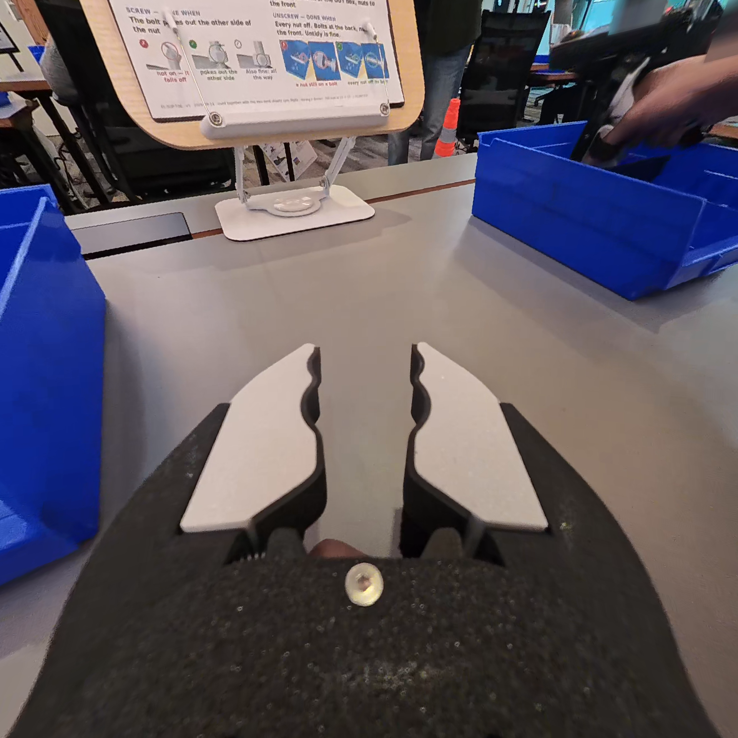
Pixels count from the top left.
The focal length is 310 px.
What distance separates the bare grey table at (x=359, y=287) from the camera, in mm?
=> 341 mm
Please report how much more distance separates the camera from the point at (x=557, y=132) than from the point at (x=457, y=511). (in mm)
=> 398 mm
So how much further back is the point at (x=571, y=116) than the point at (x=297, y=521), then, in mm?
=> 2849 mm
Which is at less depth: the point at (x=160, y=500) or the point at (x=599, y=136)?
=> the point at (x=160, y=500)
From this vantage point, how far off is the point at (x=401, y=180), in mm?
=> 604 mm
